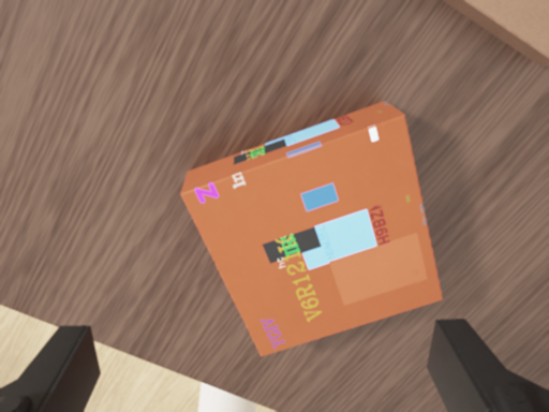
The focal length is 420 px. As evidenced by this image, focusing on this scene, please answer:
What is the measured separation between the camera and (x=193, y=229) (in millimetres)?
271

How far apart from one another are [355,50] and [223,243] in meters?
0.13

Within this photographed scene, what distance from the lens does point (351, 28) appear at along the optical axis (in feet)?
0.74

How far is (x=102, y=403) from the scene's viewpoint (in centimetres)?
136.0

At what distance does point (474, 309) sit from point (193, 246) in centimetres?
21.3

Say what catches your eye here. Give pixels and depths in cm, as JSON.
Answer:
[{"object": "box", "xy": [318, 229], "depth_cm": 23.8}]

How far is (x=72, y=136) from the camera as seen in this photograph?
0.24 meters

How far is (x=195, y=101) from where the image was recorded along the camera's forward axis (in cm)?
23.6

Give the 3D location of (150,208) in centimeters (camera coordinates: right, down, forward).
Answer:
(-7.7, 0.2, 26.3)

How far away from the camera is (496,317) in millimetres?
322

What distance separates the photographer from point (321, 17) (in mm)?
222

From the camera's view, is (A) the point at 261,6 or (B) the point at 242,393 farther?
(B) the point at 242,393

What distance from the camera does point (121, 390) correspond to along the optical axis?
52.73 inches

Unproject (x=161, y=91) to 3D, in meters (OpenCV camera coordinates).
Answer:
(-0.062, -0.063, 0.233)

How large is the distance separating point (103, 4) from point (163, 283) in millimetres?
172

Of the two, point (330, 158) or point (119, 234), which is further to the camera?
point (119, 234)

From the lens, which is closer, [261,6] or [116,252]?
[261,6]

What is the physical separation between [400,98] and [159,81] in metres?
0.14
